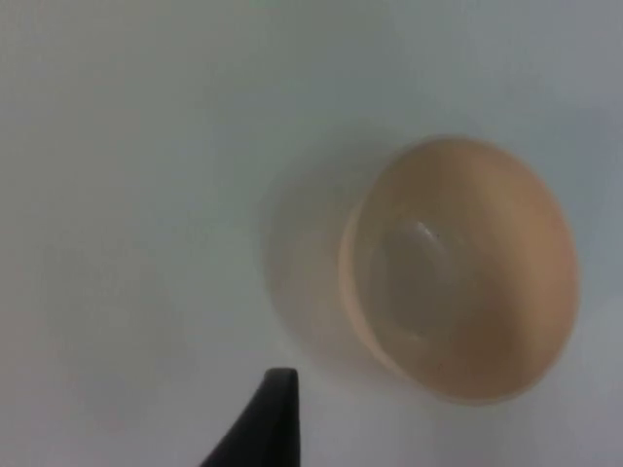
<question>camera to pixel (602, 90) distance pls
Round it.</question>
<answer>About 19 inches.</answer>
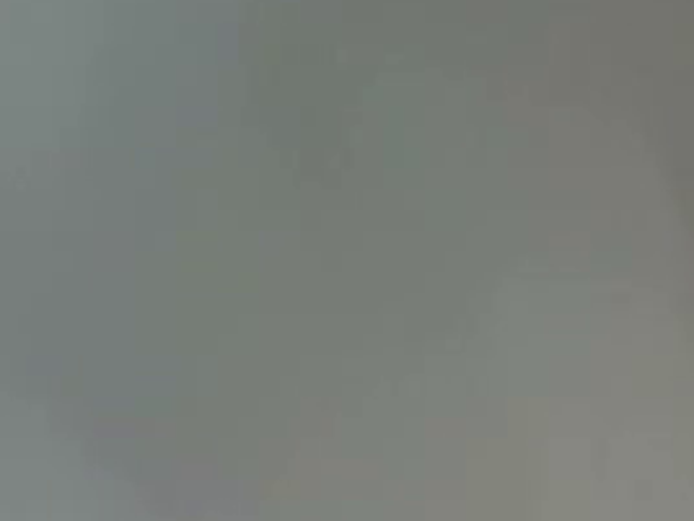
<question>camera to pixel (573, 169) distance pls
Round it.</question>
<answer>About 9 inches.</answer>
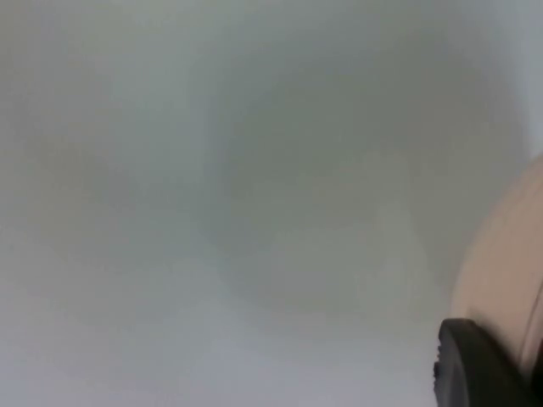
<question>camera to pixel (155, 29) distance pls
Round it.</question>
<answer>About 7 inches.</answer>
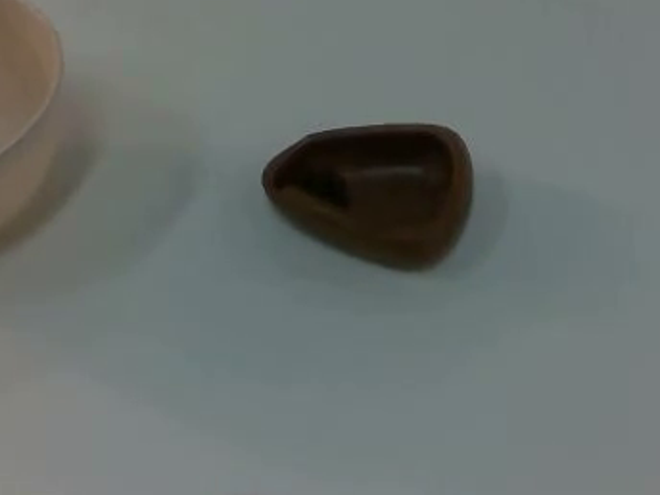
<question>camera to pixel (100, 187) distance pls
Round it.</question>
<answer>About 22 inches.</answer>
